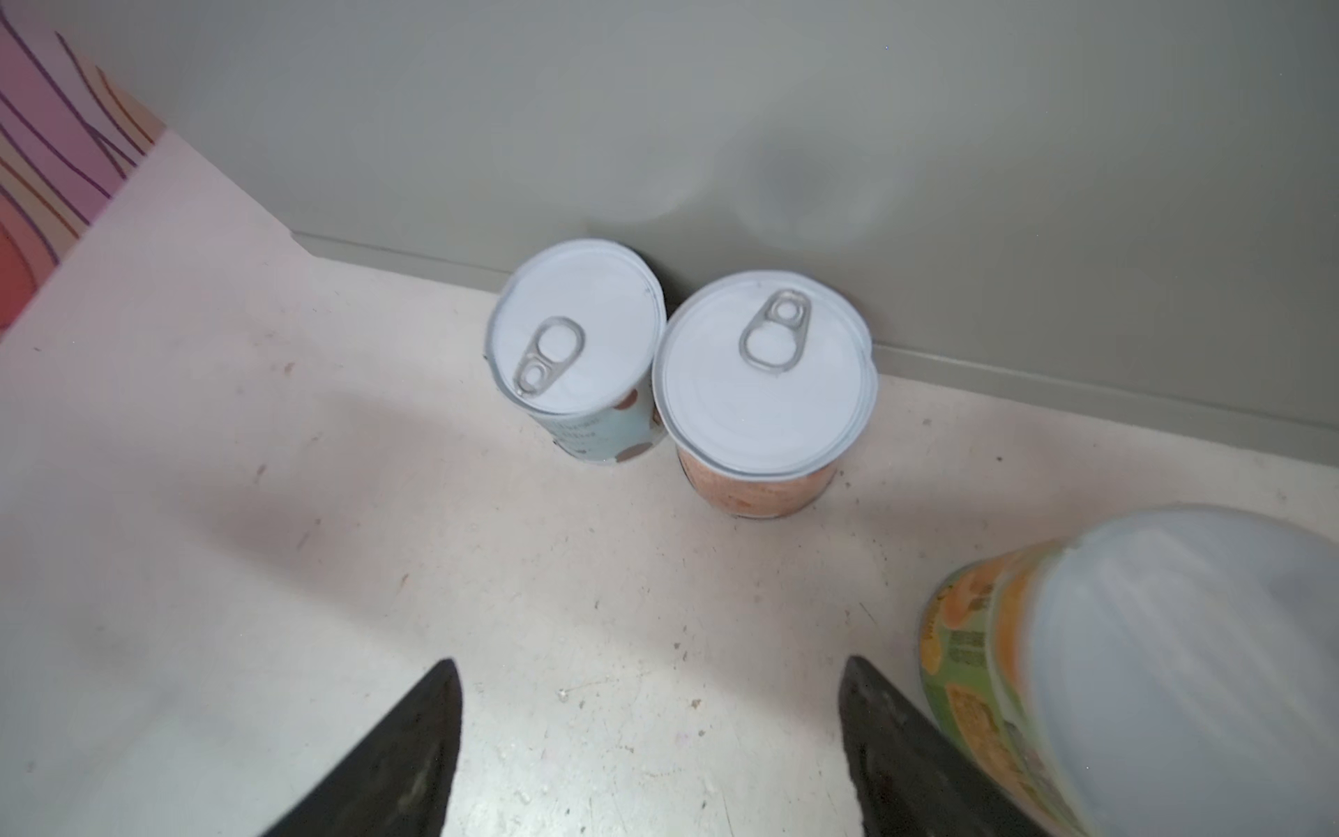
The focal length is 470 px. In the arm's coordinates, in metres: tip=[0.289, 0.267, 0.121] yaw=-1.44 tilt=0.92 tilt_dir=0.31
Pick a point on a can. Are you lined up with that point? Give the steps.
Can: pixel (1132, 652)
Where the gripper would land if lowered vertically: (698, 665)
Offset right in the picture ~ 0.099 m
Offset up in the picture ~ 0.004 m
Picture right, in the arm's axes = (cos(yaw), sin(yaw)) = (cos(-1.44), sin(-1.44)) = (0.130, -0.991)
Picture up, in the arm's axes = (-sin(yaw), cos(yaw)) = (0.991, 0.130)
Move = offset right * picture right + offset up * picture up = 0.099 * (0.130, -0.991) + 0.004 * (0.991, 0.130) = (0.017, -0.098) m
Target = tip + move = (0.289, 0.267) + (0.017, -0.098) = (0.306, 0.169) m
Length of the move = sqrt(0.017**2 + (-0.098)**2) = 0.099 m
Lined up (within 0.02 m)? 0.099 >= 0.02, so no
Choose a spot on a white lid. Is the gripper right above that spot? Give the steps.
White lid: pixel (764, 423)
Where the gripper would land if lowered vertically: (698, 665)
Offset right in the picture ~ 0.033 m
Offset up in the picture ~ 0.069 m
Picture right, in the arm's axes = (cos(yaw), sin(yaw)) = (cos(-1.44), sin(-1.44)) = (0.130, -0.991)
Picture up, in the arm's axes = (-sin(yaw), cos(yaw)) = (0.991, 0.130)
Move = offset right * picture right + offset up * picture up = 0.033 * (0.130, -0.991) + 0.069 * (0.991, 0.130) = (0.073, -0.024) m
Target = tip + move = (0.289, 0.267) + (0.073, -0.024) = (0.362, 0.243) m
Length of the move = sqrt(0.073**2 + (-0.024)**2) = 0.077 m
Lined up (within 0.02 m)? 0.077 >= 0.02, so no
